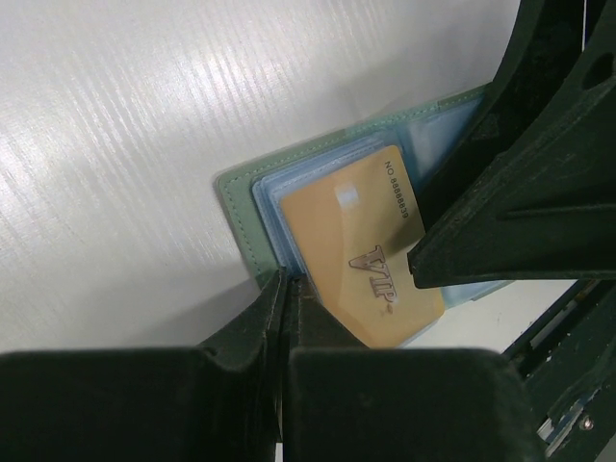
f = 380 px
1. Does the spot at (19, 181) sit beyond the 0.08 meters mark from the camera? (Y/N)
Y
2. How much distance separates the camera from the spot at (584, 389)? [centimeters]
Close to 28.0 centimeters.
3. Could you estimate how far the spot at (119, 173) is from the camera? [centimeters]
Maybe 12.3 centimeters.
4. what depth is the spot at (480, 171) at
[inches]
6.0 inches, roughly.
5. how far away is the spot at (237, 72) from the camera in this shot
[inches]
Around 5.3 inches.
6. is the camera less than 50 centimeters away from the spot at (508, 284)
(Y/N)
Y
